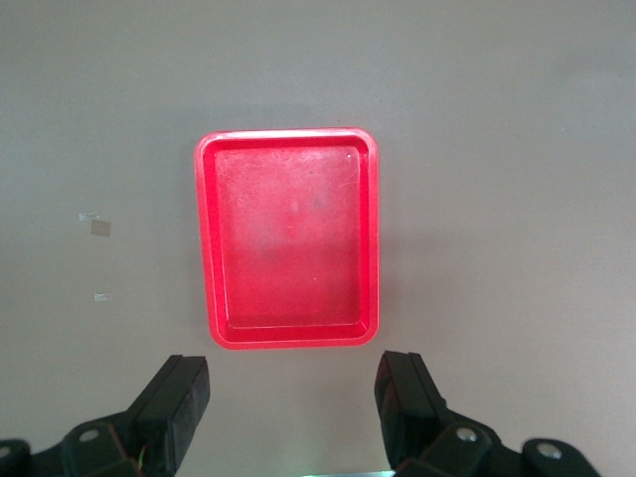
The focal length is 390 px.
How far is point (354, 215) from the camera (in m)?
0.596
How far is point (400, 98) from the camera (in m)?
0.566
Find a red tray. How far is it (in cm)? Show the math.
Position in the image: (288, 198)
Endpoints: (285, 130), (293, 347)
Apparent size = √((293 − 285)² + (347 − 130)²) = 217 px
Real size ≈ 33.0 cm
Distance from the camera = focal length × real size / apparent size = 390 × 33.0 / 217 = 59.3 cm
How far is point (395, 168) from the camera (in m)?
0.584
